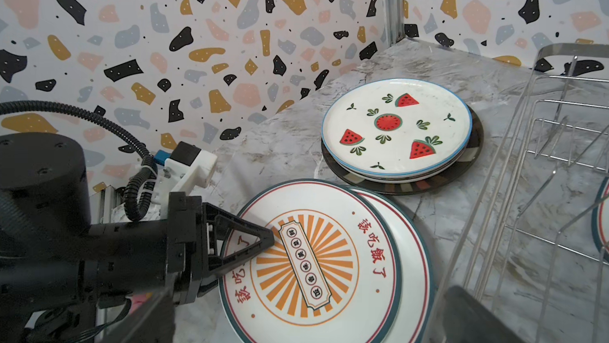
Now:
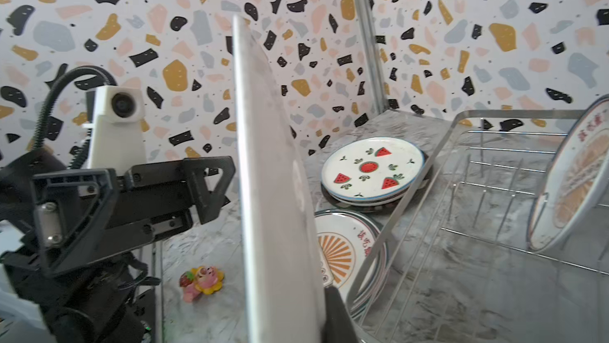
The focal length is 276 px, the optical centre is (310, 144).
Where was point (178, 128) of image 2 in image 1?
[117, 55]
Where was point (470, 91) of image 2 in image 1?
[531, 17]
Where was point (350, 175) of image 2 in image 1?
[363, 133]
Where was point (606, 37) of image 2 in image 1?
out of view
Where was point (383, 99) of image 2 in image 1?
[398, 23]
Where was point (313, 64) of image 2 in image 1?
out of view
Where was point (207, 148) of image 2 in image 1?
[164, 85]
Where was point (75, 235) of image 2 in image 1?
moved
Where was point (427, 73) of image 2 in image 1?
out of view
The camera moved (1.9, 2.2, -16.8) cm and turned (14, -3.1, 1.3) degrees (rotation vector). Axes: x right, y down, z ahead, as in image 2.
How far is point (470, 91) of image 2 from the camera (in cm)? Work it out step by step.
In image 1: (531, 17)
Lens distortion: small, but non-square pixels can throw off triangulation
Depth by eye: about 64.7 cm
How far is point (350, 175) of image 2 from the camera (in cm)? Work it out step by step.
In image 1: (363, 133)
Lens distortion: small
Without the rotation = (363, 133) rotated by (-14, 3.1, -1.3) degrees = (380, 200)
Disparity in x = 380 - 350 = 30 px
Pixels from centre = 380 - 310 = 70 px
Depth = (focal length * move right - pixels from centre * move ahead) / disparity = (276 * 1.9 - 70 * (-16.8)) / 30 = (524.4 - (-1176)) / 30 = 1700.4 / 30 = 56.7 cm
